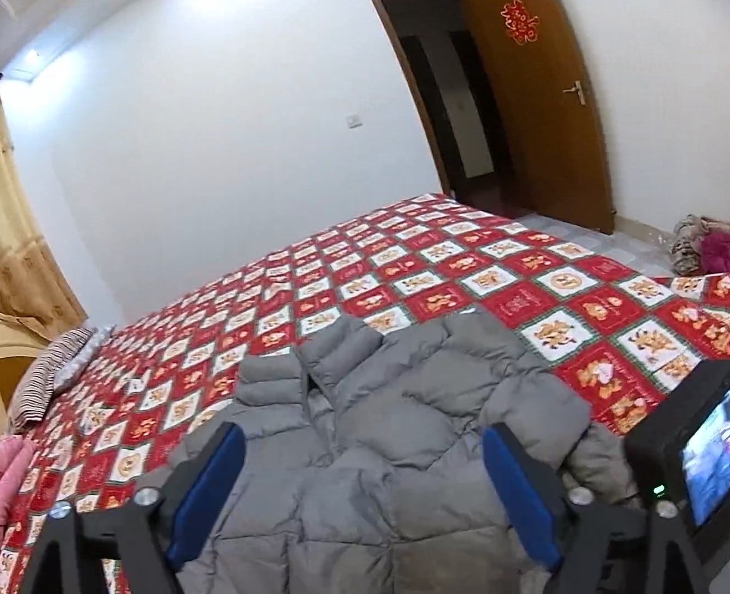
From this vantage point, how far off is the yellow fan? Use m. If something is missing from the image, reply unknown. unknown
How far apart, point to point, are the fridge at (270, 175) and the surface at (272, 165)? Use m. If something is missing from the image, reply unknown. unknown
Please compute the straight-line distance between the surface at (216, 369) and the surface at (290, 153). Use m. 1.72 m
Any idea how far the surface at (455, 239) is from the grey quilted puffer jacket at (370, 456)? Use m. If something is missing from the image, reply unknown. 0.57 m
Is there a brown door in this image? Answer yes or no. yes
